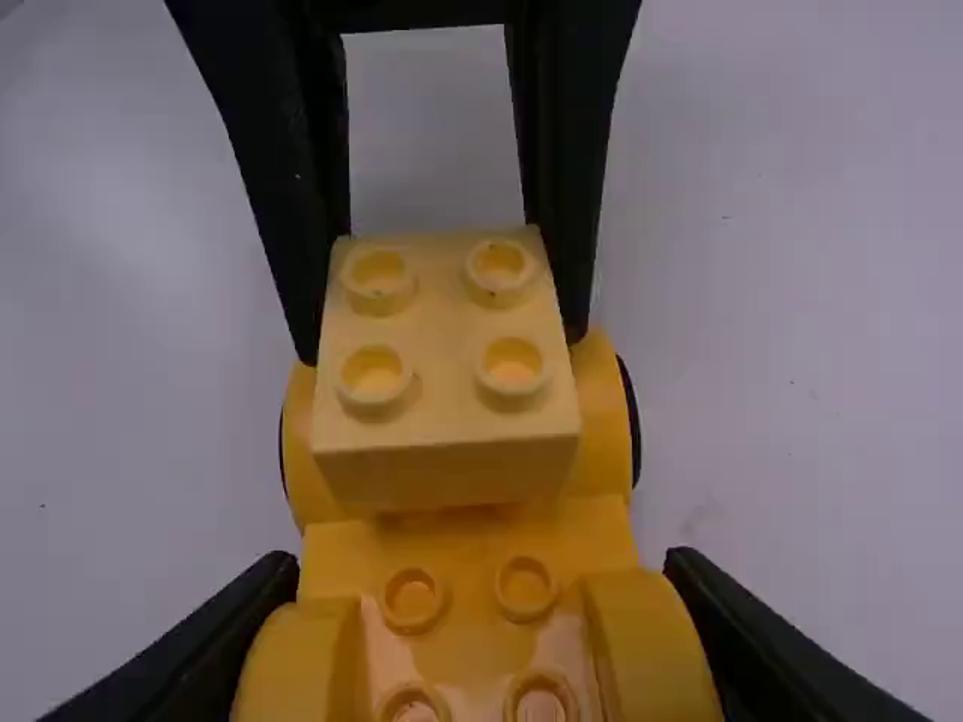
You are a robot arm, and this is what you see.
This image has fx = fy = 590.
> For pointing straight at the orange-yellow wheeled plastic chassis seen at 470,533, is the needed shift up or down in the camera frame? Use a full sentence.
In my own camera frame, to point at the orange-yellow wheeled plastic chassis seen at 470,533 I have to go up.
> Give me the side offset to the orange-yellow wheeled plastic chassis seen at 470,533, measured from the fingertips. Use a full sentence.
In the left-right direction, the orange-yellow wheeled plastic chassis seen at 470,533 is displaced from the claw by 0.3 cm left.
